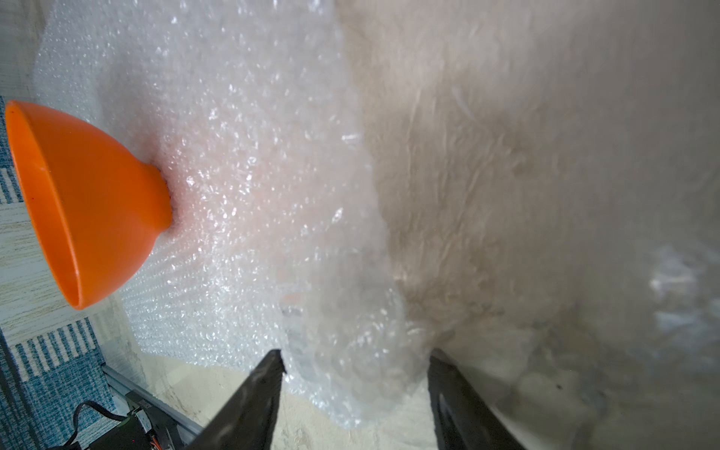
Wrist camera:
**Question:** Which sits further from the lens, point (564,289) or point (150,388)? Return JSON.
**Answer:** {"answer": "point (150,388)"}

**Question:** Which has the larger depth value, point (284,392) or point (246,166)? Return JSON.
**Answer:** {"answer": "point (284,392)"}

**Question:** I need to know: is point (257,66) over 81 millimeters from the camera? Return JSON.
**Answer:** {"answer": true}

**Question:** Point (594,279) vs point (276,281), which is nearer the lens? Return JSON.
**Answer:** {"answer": "point (594,279)"}

